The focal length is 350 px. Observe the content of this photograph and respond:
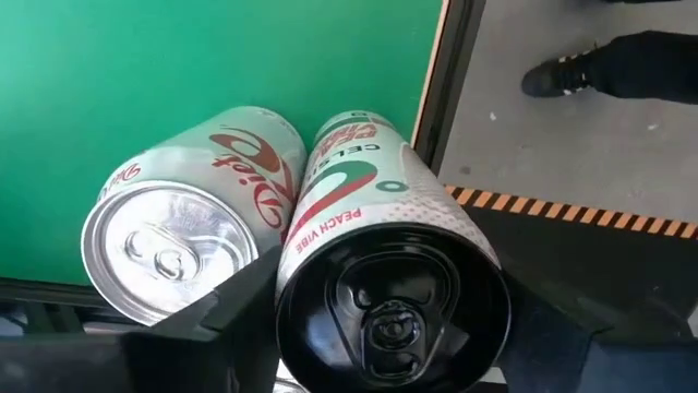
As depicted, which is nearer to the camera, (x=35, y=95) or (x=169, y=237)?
(x=169, y=237)

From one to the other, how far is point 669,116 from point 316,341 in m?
1.21

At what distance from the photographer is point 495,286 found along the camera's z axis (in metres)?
0.08

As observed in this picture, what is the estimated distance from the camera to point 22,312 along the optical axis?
0.737ft

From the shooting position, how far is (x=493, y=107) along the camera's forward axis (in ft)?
2.88

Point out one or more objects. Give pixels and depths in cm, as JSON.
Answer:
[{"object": "silver can", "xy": [187, 228], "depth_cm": 10.3}]

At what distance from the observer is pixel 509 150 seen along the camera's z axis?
3.051 ft

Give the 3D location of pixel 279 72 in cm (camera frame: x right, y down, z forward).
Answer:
(-4.1, -7.2, 19.9)

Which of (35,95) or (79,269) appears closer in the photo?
(35,95)

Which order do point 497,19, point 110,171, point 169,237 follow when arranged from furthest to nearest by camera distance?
point 497,19, point 110,171, point 169,237

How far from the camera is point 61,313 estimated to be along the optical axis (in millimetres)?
225

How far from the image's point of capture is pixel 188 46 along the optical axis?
19.1 centimetres

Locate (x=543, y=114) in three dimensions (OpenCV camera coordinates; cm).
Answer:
(48.8, -21.9, 89.3)

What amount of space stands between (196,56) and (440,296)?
0.18m

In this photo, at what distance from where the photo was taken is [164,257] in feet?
0.35

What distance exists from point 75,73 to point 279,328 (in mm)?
203

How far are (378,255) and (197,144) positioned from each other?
73 mm

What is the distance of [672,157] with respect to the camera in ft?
3.17
